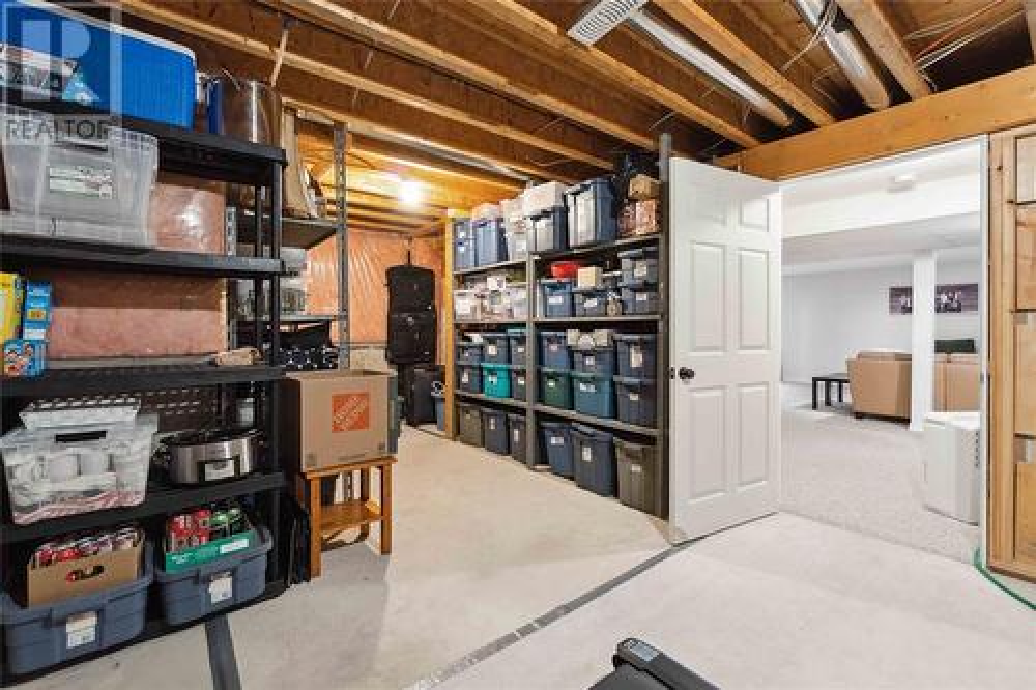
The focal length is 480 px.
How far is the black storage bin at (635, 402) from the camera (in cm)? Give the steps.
Opposite edges: (635, 379), (635, 424)
Real size ≈ 31.5 cm
Size in the image = 424 − 379 = 45 px
Depth = focal length × real size / size in the image = 480 × 31.5 / 45 = 336.0 cm
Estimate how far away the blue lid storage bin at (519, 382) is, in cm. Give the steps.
Opposite edges: (518, 367), (518, 400)
Real size ≈ 30.1 cm
Size in the image = 400 − 367 = 33 px
Depth = focal length × real size / size in the image = 480 × 30.1 / 33 = 437.8 cm
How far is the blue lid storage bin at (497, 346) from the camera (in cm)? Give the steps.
Opposite edges: (496, 332), (496, 364)
Real size ≈ 30.9 cm
Size in the image = 364 − 332 = 32 px
Depth = focal length × real size / size in the image = 480 × 30.9 / 32 = 463.5 cm
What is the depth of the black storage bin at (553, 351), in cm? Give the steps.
Opposite edges: (555, 331), (555, 369)
Real size ≈ 32.2 cm
Size in the image = 369 − 331 = 38 px
Depth = focal length × real size / size in the image = 480 × 32.2 / 38 = 406.7 cm
